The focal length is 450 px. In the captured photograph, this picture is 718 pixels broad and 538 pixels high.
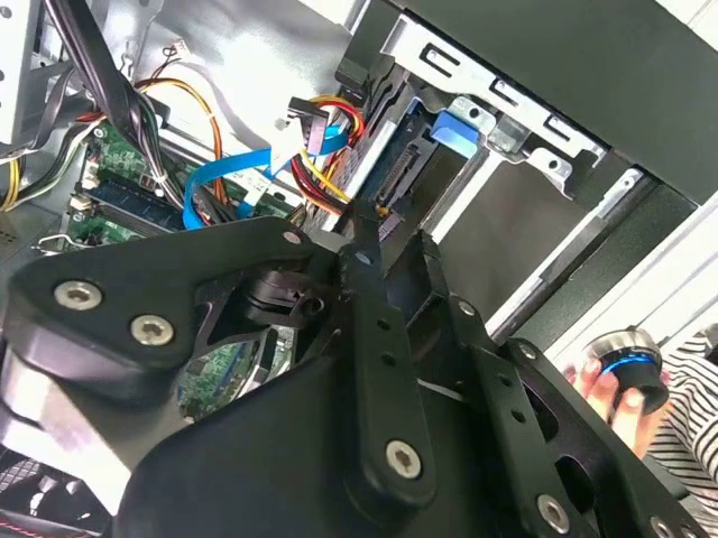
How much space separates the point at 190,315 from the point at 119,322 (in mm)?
11

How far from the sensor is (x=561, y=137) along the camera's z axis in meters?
0.144

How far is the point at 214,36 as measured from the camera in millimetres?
279

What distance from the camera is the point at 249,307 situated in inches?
4.09

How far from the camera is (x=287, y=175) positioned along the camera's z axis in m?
0.323

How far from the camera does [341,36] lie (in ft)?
0.920

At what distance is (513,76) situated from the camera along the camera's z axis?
0.130m

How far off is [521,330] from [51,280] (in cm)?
16.4

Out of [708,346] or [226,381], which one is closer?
[226,381]

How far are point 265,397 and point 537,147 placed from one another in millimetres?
133

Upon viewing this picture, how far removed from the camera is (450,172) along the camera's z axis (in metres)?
0.169

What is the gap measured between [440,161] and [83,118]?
227 millimetres

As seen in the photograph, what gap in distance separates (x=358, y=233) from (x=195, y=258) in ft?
0.174

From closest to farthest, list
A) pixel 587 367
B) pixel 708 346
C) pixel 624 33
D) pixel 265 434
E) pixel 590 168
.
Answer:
pixel 265 434 < pixel 624 33 < pixel 590 168 < pixel 587 367 < pixel 708 346

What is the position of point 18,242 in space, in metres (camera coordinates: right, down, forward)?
(-0.232, -0.017, 0.302)

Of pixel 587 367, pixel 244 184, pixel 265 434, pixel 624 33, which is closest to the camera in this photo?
pixel 265 434

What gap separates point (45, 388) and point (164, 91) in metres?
0.277

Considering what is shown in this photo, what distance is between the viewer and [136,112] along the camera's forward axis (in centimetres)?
22.0

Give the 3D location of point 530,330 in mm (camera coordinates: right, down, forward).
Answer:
(71, 26, 182)

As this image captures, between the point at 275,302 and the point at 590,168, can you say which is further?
the point at 590,168

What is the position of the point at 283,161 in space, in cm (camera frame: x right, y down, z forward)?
(-2.7, -3.9, 16.5)

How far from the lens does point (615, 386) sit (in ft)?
1.265

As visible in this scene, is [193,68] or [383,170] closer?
[383,170]
